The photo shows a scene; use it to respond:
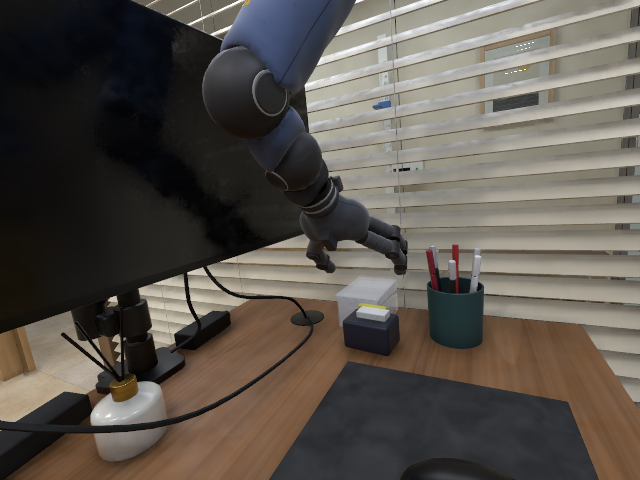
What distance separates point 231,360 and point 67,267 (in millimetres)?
292

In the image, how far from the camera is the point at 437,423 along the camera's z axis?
339 mm

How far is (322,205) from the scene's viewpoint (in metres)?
0.42

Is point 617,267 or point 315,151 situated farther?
point 617,267

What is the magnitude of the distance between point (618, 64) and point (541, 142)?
0.14 metres

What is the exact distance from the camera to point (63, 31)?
294 millimetres

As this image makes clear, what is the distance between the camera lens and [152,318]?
108.7 cm

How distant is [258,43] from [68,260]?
0.28 m

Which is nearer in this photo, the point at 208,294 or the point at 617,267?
the point at 617,267

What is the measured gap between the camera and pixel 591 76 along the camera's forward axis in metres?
0.47

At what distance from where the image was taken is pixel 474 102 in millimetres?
534

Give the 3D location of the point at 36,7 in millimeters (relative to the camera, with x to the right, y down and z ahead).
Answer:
(-256, -210, 278)

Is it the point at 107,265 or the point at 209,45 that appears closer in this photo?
the point at 107,265

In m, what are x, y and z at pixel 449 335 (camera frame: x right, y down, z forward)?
(0.204, 0.150, 0.484)

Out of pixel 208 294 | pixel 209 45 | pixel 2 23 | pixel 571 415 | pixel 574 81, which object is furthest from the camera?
pixel 208 294

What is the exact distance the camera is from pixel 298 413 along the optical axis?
378mm

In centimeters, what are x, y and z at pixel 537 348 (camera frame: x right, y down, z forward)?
(32.7, 16.3, 46.4)

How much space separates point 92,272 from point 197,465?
227 millimetres

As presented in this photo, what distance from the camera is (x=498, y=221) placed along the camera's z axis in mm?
560

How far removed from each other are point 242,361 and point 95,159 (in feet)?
1.17

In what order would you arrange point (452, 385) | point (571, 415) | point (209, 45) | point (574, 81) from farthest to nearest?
point (574, 81)
point (209, 45)
point (452, 385)
point (571, 415)

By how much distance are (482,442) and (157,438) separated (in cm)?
35.3

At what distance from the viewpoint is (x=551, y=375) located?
0.40m
